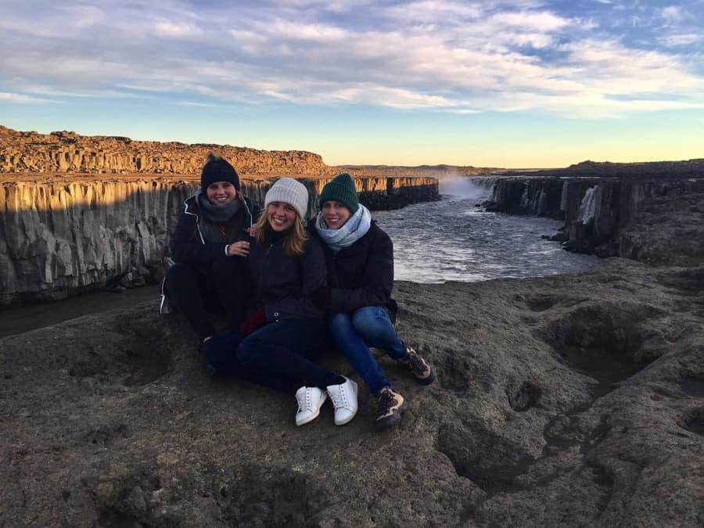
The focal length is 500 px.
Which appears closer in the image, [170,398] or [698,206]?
[170,398]

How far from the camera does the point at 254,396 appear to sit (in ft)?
14.5

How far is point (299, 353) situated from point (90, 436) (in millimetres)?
1741

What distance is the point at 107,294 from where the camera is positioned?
16.0 metres

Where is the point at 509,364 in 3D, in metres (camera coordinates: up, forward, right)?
(-1.08, 5.41, 1.69)

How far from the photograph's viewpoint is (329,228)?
4766 millimetres

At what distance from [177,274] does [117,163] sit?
33313 millimetres

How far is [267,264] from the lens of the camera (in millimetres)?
4637

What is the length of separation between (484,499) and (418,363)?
1411mm

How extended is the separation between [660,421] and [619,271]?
6930mm

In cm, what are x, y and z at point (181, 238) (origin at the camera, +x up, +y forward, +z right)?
(27, 519, -176)

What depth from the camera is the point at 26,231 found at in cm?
1422

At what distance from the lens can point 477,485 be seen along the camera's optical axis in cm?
358

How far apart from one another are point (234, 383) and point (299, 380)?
75 centimetres

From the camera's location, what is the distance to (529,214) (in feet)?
158

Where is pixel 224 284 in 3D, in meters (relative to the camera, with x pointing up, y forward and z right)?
(-0.20, 4.90, -1.24)

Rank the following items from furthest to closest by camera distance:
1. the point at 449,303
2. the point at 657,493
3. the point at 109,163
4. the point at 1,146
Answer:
the point at 109,163, the point at 1,146, the point at 449,303, the point at 657,493

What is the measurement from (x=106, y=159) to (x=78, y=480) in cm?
3380

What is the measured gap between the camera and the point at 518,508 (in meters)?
3.27

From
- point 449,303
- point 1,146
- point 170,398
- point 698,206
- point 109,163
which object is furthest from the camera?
point 109,163

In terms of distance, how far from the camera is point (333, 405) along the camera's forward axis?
13.6 ft

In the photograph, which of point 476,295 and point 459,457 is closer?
point 459,457
